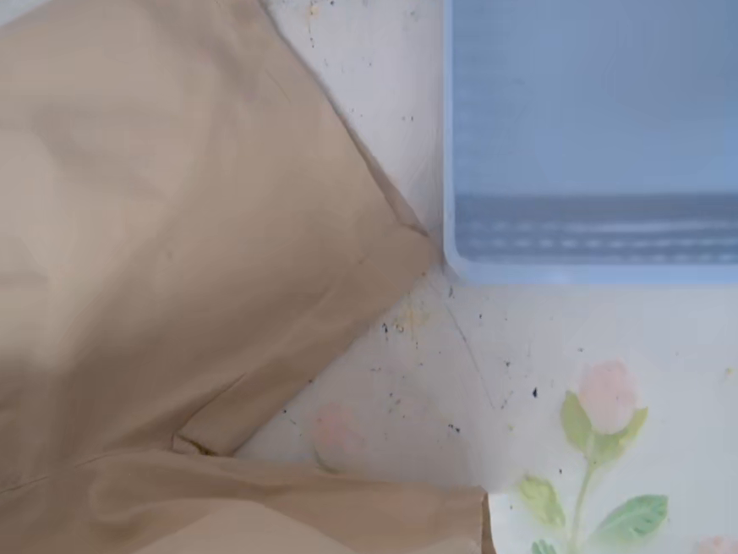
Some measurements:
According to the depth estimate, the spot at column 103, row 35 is 42 centimeters from the camera.
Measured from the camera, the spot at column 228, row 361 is 38 centimeters away.
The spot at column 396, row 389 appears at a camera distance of 38 centimeters.
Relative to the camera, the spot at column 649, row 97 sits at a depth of 41 centimeters.
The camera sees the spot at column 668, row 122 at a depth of 41 centimeters.
